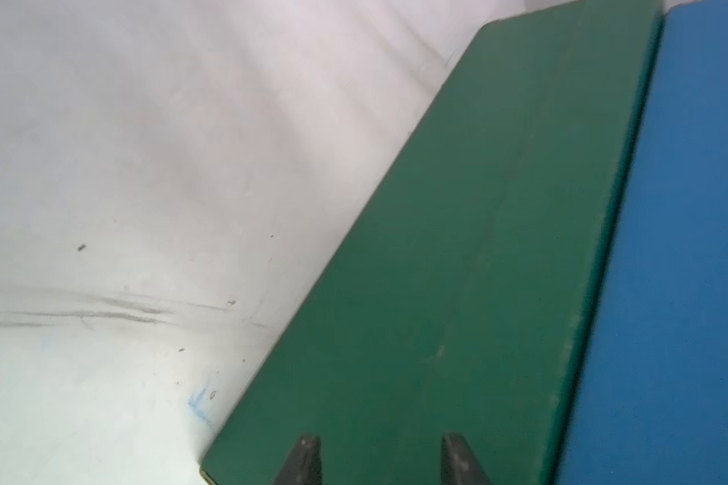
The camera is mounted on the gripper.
> Estimate the distance from the fingertips to the green box at (457, 245).
(A) 9 cm
(B) 2 cm
(C) 4 cm
(D) 20 cm
A
